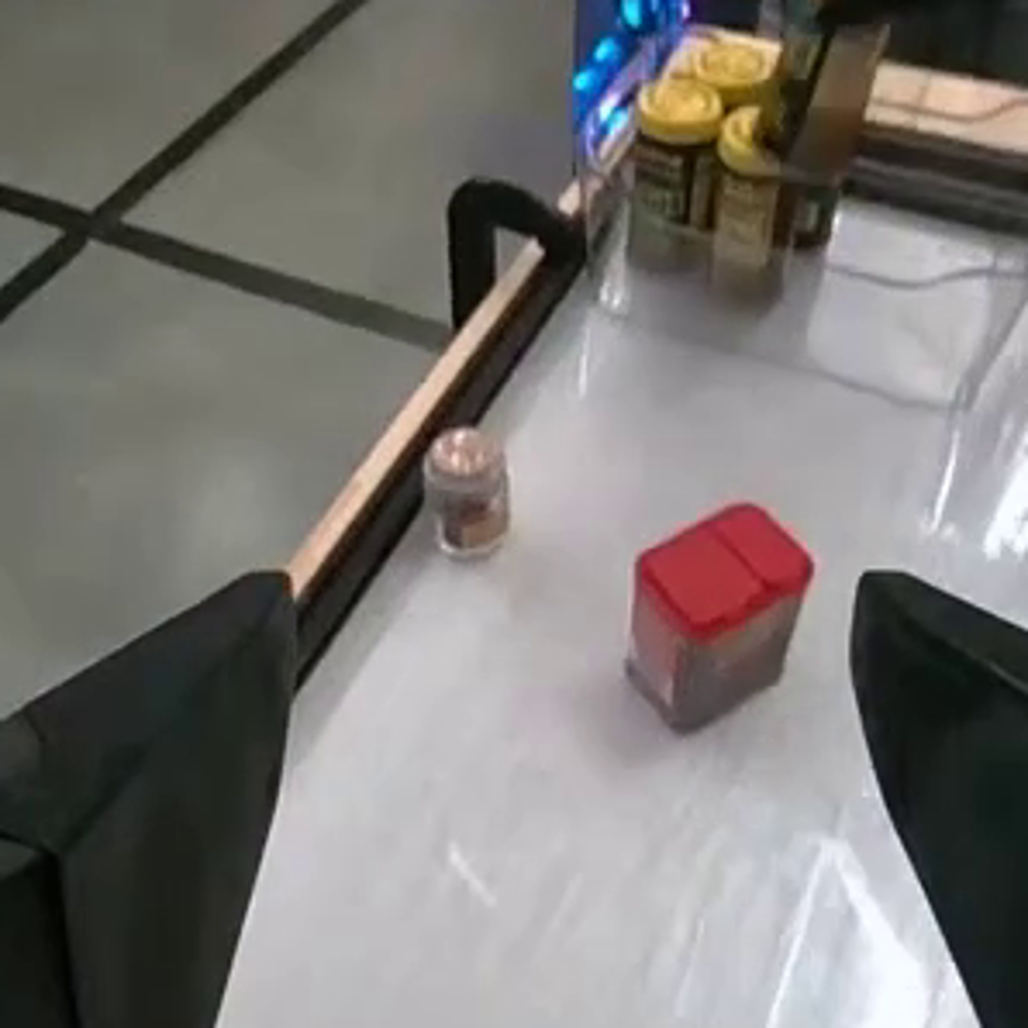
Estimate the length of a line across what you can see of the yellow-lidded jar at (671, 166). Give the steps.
Physical span ≈ 11.2 cm
Edges: (657, 267), (684, 76)
Span in pixels = sqrt((684 - 657)^2 + (267 - 76)^2) = 193 px
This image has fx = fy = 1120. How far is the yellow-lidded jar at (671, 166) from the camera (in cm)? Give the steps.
Depth = focal length * physical span / span in pixels = 1120 * 11.2 / 193 = 65.0 cm
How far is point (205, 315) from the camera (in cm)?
203.2
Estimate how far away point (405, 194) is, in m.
2.26
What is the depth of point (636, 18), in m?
1.89
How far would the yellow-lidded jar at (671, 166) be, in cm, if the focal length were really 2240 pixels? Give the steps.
Depth = focal length * physical span / span in pixels = 2240 * 11.2 / 193 = 130.0 cm
